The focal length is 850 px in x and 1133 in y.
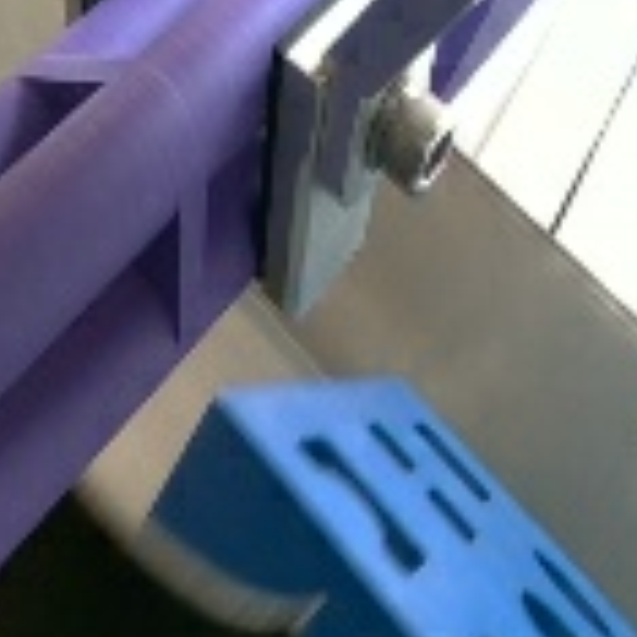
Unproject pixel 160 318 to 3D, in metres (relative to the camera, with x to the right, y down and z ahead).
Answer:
(-0.023, 0.000, 0.119)

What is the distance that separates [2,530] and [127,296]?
0.097 ft

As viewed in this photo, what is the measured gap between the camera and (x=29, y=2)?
0.483 metres

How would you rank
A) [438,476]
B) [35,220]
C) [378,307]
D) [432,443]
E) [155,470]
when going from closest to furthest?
1. [35,220]
2. [155,470]
3. [438,476]
4. [432,443]
5. [378,307]

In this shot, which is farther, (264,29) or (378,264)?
(378,264)

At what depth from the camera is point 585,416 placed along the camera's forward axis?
0.555 meters

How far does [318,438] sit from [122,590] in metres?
0.165

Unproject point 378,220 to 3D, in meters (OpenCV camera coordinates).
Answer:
(0.039, -0.051, 0.601)

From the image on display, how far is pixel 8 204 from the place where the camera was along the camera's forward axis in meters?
0.091

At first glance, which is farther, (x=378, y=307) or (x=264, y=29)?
(x=378, y=307)

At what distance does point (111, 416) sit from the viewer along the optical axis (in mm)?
117

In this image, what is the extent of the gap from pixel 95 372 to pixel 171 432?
257mm

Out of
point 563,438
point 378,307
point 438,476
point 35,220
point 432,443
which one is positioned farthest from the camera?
point 378,307

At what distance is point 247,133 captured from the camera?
0.368 feet

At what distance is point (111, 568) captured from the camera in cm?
16.4

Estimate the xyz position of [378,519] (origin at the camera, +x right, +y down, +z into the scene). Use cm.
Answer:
(2.1, 5.5, 31.9)

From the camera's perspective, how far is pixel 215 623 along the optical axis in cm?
15.6

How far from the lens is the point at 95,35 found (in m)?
0.120

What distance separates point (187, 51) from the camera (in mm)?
104

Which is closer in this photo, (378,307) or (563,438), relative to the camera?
(563,438)

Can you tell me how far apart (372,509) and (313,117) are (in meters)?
0.222

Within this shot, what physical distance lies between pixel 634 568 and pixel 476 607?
26.3 cm
